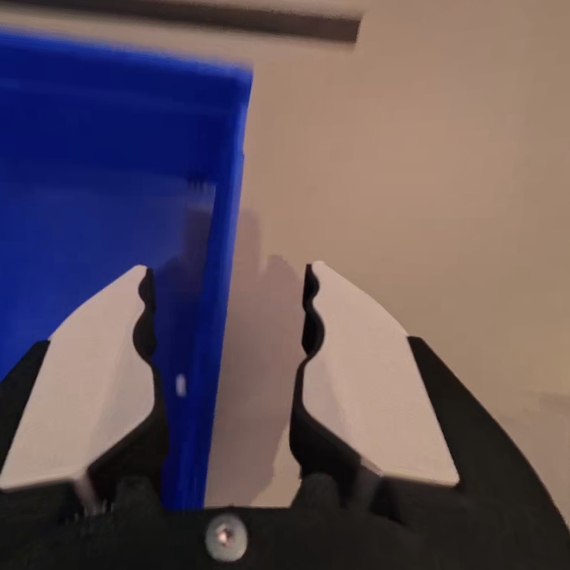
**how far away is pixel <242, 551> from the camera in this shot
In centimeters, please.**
4.9 centimeters.

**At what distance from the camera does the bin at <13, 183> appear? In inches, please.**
8.4 inches.

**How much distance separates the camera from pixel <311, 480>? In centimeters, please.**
6.1 centimeters.

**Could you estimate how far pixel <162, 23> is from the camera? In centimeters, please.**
24.2 centimeters.

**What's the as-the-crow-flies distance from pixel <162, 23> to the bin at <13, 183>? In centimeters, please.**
15.2 centimeters.

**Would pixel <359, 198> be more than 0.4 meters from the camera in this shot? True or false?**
False.

